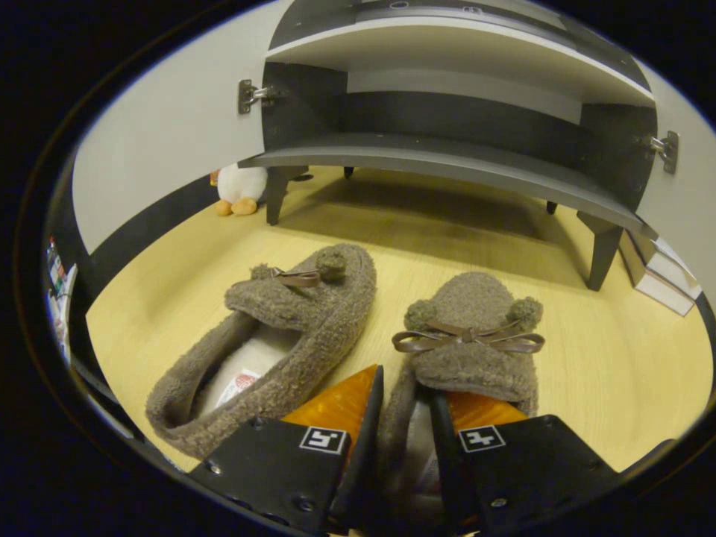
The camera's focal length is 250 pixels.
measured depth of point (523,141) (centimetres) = 29.3
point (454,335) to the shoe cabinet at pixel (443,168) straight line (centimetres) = 15.6
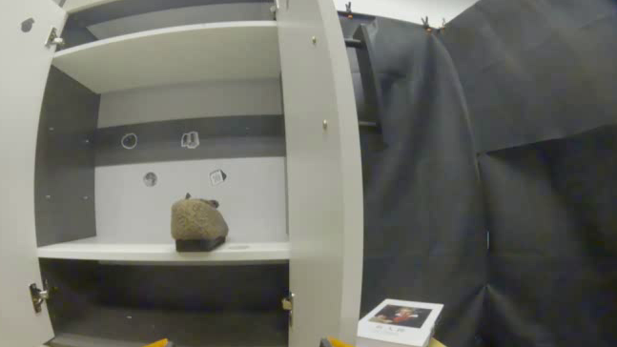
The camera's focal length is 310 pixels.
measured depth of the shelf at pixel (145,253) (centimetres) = 39.5
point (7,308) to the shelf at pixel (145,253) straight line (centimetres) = 26.7
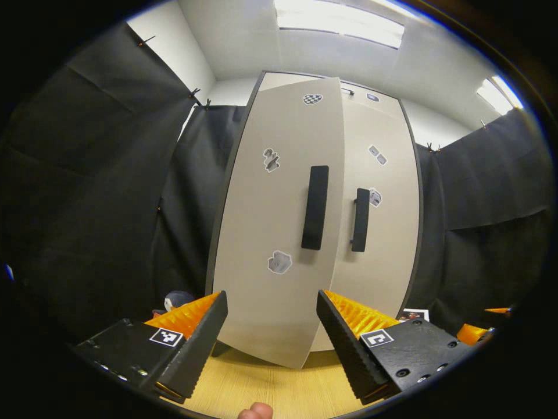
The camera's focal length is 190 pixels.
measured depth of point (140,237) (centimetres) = 68.8
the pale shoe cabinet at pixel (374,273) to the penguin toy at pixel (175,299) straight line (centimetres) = 55.6
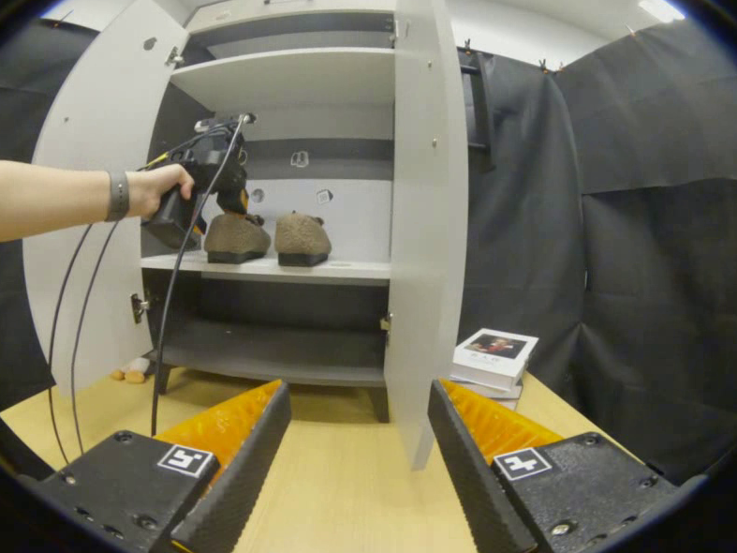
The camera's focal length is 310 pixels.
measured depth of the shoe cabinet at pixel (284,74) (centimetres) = 46.6
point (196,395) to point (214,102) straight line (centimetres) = 77.9
